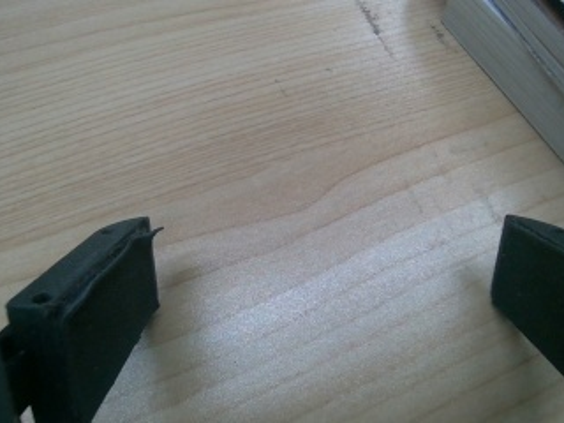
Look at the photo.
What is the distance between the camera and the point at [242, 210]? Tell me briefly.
Looks like 11.4 cm.
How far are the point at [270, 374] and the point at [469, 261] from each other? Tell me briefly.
I'd say 6.1 cm.
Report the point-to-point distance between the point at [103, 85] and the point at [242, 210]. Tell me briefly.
It's about 7.6 cm.
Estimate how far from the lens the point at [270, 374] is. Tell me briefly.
Approximately 9.4 cm.
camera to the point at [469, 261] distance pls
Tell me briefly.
Approximately 10.3 cm.
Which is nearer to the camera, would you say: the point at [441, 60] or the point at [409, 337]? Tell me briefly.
I'd say the point at [409, 337].
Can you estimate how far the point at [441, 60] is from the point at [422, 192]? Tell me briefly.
About 5.6 cm, straight-line.
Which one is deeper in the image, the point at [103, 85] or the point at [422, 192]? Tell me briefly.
It's the point at [103, 85].
